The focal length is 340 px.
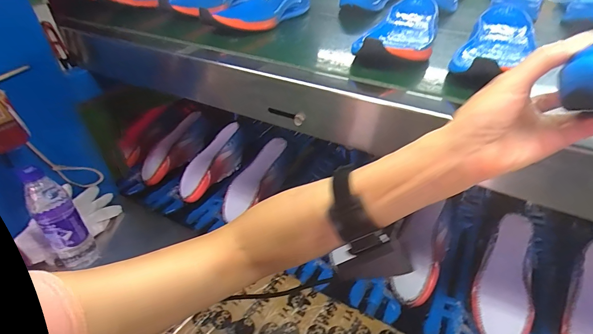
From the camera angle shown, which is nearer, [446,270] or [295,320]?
[295,320]

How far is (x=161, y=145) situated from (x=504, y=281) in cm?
88.1

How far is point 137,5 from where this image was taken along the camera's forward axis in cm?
71.2

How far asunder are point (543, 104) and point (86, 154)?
0.903 meters

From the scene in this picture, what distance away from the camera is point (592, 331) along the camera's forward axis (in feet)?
1.760

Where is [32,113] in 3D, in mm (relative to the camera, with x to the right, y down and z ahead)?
(-552, -112, 707)

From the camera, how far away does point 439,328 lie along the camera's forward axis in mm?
599

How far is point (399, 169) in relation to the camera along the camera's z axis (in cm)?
29.5

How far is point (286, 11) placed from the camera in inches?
26.23

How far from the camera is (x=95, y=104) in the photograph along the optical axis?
0.751 meters

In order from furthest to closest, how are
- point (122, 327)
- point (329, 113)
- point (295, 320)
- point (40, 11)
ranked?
point (40, 11), point (295, 320), point (329, 113), point (122, 327)

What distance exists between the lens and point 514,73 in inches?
10.12

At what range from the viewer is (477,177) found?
0.912ft

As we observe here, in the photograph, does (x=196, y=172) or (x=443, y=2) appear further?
(x=196, y=172)

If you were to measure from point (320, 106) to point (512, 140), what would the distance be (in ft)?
0.759

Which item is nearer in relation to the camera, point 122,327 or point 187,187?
point 122,327

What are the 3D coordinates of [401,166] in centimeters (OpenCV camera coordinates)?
(9.2, -0.1, 29.5)

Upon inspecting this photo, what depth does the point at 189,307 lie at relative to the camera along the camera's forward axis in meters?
0.291

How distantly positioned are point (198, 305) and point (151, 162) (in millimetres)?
689

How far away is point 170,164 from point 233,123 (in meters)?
0.209

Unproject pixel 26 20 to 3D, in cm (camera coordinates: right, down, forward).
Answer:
(-45.0, -24.4, 56.4)

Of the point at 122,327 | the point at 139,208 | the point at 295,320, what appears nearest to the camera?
the point at 122,327

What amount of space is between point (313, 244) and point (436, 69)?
34.2cm
